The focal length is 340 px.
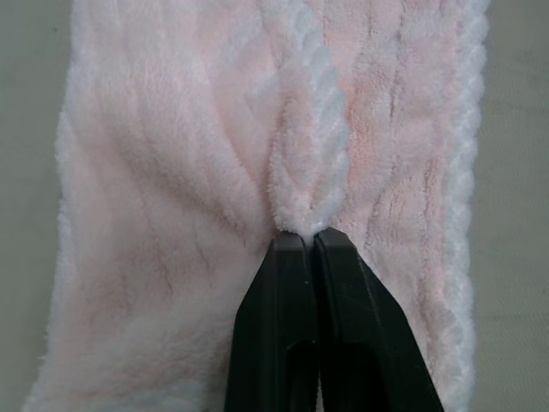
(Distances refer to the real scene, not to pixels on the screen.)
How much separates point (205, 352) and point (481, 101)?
10.2 cm

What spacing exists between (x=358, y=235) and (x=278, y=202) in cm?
2.5

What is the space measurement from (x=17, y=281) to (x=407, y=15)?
0.143m

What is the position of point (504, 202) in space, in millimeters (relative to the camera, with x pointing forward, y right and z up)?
(92, 63, 1)

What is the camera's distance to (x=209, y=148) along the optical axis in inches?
3.79

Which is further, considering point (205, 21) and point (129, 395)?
point (205, 21)

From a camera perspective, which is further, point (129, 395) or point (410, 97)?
point (410, 97)

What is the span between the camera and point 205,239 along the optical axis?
0.097 meters

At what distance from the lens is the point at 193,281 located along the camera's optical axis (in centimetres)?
9.5

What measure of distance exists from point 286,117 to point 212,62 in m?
0.030

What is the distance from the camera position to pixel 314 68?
0.100 m

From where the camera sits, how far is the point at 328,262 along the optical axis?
72 mm

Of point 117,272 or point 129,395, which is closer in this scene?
point 129,395

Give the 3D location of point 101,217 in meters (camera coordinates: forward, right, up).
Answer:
(0.106, -0.054, -0.003)

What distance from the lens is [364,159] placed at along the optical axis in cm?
9.8

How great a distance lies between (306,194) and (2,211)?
98 millimetres

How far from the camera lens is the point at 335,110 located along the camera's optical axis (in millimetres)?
99

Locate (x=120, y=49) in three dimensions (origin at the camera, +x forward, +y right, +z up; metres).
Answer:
(0.106, -0.049, 0.050)

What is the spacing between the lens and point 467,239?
0.088m

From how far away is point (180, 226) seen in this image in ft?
0.329

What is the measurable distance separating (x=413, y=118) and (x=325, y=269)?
0.192 ft
